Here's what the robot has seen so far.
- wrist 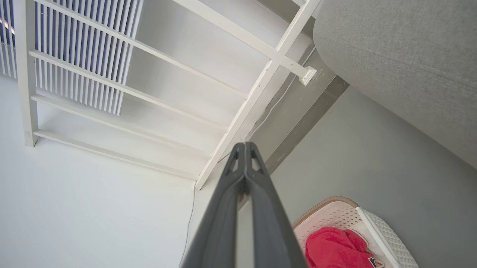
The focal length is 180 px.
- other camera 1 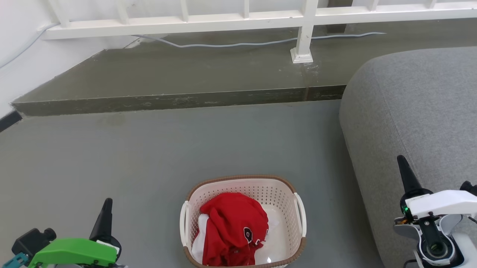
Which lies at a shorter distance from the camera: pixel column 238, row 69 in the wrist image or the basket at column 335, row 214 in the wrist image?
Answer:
the basket at column 335, row 214 in the wrist image
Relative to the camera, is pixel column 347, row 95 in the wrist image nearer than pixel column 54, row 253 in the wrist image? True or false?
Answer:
true
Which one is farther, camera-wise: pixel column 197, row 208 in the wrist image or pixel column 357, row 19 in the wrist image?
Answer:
pixel column 197, row 208 in the wrist image
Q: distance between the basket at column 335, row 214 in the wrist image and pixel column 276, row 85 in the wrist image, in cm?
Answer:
71.9 cm
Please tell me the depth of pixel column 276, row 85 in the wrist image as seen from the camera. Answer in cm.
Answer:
98.5 cm
